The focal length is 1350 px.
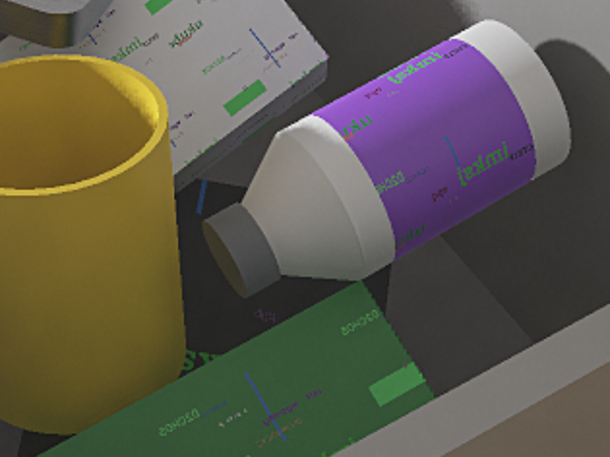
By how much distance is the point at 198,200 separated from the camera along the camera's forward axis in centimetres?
55.4

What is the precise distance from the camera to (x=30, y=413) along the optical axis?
1.477ft

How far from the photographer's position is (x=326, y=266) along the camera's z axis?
450 millimetres

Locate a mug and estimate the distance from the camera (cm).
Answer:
(61, 256), 40.6 cm

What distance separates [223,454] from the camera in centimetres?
44.0

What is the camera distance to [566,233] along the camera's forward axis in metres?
0.530

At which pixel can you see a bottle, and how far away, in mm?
[396, 163], 441 mm
